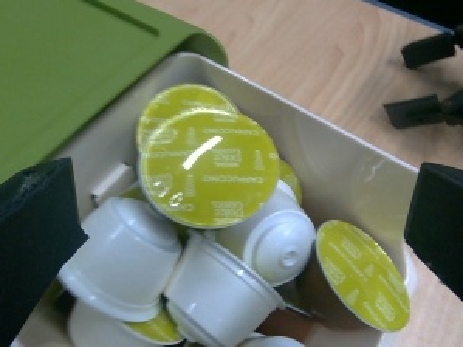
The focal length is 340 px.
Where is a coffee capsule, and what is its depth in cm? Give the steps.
Pixel: (208, 168)
Edge pixels: (138, 169), (277, 169)
Size in the image = 277 − 138 = 139 px
True size ≈ 5.3 cm
Distance = focal length × true size / size in the image = 340 × 5.3 / 139 = 13.0 cm
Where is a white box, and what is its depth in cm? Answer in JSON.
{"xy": [338, 168], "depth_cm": 15.7}
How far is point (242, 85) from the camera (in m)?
0.158
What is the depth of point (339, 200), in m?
0.173
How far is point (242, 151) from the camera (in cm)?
13.1
